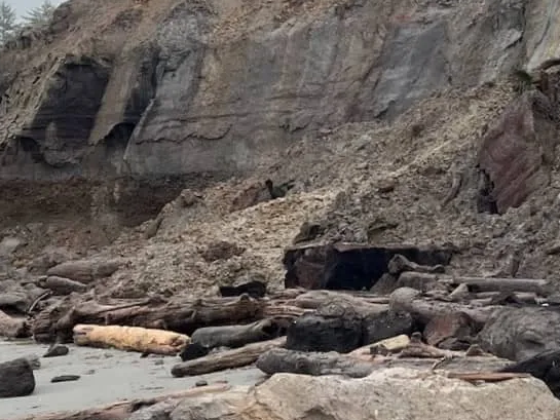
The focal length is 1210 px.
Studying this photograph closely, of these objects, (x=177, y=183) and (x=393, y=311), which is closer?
(x=393, y=311)

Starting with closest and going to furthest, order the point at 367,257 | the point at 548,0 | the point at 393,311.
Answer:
the point at 393,311 < the point at 367,257 < the point at 548,0

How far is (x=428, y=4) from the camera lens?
22413 millimetres

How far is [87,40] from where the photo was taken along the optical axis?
27.9 m

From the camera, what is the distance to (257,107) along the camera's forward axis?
942 inches

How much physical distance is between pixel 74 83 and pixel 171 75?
257cm

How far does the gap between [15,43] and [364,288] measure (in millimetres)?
18977

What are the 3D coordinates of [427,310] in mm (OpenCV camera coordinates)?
(1160, 782, 9496)

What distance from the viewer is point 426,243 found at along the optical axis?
14.1 metres

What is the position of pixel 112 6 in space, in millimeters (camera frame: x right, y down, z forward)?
(-3983, -4864, 28957)

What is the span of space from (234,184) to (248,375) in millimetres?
14004

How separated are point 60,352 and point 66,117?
16.3 meters

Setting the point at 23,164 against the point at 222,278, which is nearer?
the point at 222,278

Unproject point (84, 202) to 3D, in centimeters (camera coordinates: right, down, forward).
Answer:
(-404, -18, 2575)

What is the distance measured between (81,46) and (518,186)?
15.6 meters

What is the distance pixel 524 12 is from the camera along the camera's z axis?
1982 cm

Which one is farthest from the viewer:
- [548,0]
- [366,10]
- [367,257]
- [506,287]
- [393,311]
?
[366,10]

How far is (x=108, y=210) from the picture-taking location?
2513 centimetres

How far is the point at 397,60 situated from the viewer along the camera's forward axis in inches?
864

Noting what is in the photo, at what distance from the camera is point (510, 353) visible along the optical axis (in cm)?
623

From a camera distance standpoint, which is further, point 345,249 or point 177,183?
point 177,183

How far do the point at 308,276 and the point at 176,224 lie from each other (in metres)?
8.49

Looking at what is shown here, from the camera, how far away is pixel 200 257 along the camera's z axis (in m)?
15.9
